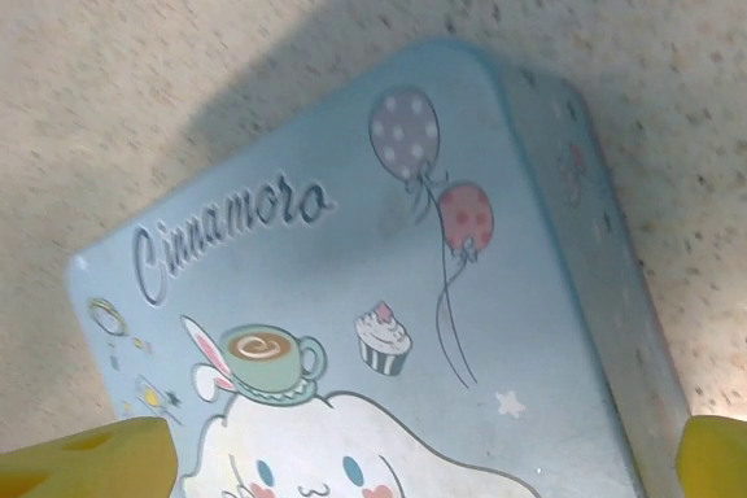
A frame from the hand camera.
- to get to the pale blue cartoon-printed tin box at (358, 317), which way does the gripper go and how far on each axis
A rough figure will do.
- left 1 inch, up 0 inches and forward 1 inch
